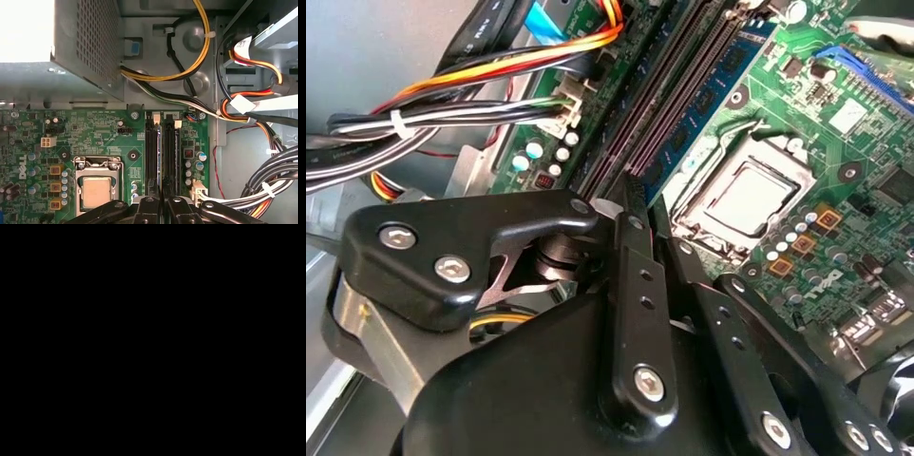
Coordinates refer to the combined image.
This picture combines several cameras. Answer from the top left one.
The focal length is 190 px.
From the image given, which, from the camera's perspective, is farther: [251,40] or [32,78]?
[251,40]

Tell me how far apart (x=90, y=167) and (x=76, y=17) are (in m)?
0.155

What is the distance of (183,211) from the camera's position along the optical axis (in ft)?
0.300

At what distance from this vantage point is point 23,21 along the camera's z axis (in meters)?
0.058

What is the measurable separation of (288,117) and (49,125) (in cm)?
21.9

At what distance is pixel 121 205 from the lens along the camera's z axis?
3.83 inches

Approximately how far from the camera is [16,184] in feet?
0.649

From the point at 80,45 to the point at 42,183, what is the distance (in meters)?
0.178

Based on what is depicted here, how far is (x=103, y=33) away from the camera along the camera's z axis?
0.121 meters

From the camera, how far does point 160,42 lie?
21.2cm

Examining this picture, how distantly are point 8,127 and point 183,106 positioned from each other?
0.190 meters

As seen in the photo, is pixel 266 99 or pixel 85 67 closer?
pixel 85 67

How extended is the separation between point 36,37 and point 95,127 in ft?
0.488

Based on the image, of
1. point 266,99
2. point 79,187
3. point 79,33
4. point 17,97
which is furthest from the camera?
point 79,187

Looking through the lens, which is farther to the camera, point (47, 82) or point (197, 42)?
point (197, 42)

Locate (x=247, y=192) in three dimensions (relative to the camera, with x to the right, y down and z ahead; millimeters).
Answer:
(83, 65, 153)

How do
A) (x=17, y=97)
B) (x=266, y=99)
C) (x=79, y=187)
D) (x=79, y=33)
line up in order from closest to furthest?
(x=79, y=33)
(x=266, y=99)
(x=17, y=97)
(x=79, y=187)

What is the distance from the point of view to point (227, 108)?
0.176m

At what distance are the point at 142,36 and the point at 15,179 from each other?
212mm

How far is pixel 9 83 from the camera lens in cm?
9.9

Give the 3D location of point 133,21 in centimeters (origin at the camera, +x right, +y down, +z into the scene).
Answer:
(-1.7, -10.8, 21.3)

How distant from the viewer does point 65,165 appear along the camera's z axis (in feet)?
0.649

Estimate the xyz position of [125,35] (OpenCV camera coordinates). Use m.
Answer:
(-0.026, -0.092, 0.213)
